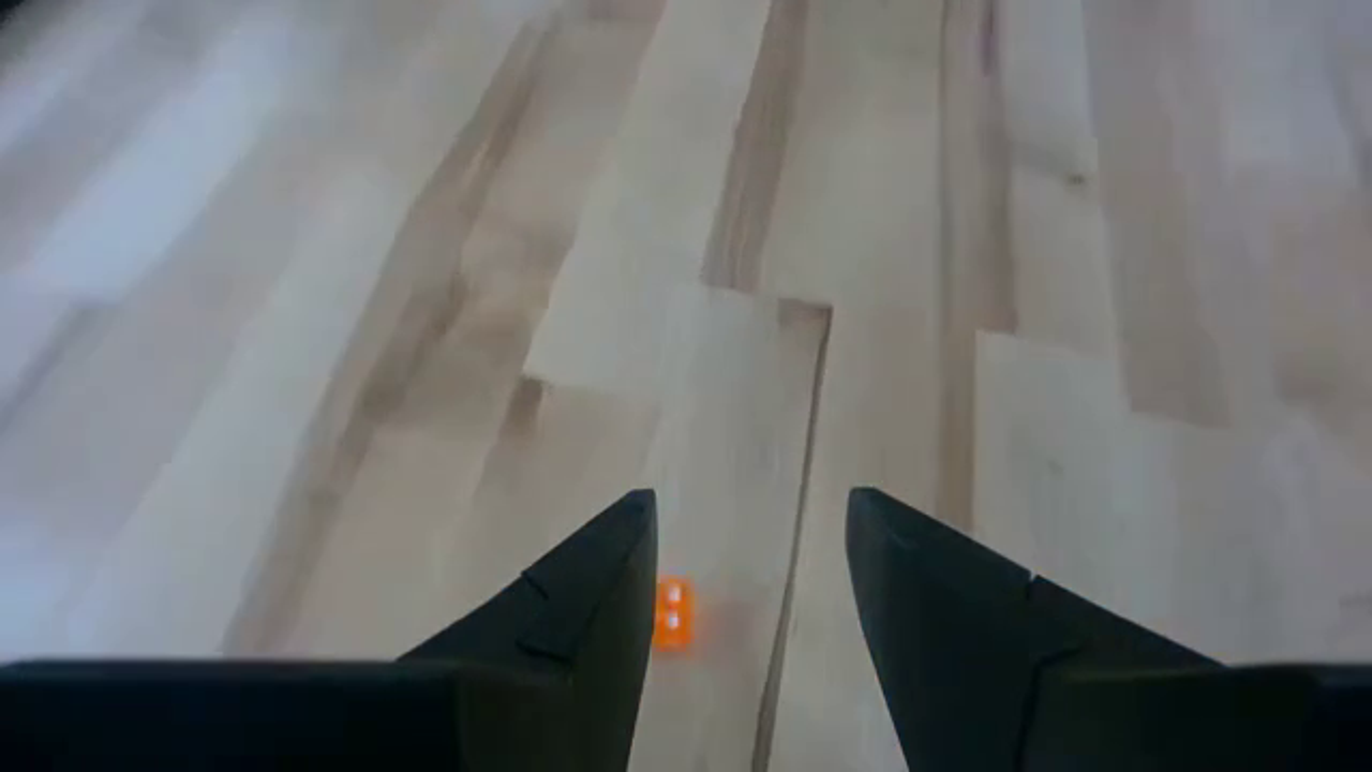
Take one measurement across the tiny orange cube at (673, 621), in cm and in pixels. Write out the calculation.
Actual size ≈ 1.8 cm
Edges: (672, 651), (677, 576)
Size in the image = √((677 - 672)² + (651 - 576)²) = 75 px
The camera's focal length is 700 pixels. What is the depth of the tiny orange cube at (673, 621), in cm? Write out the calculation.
Depth = focal length × actual size / size in the image = 700 × 1.8 / 75 = 16.8 cm
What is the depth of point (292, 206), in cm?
23.9
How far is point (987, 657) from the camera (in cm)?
6.6
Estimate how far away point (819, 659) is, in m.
0.165
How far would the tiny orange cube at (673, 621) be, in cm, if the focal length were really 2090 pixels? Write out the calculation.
Depth = focal length × actual size / size in the image = 2090 × 1.8 / 75 = 50.2 cm
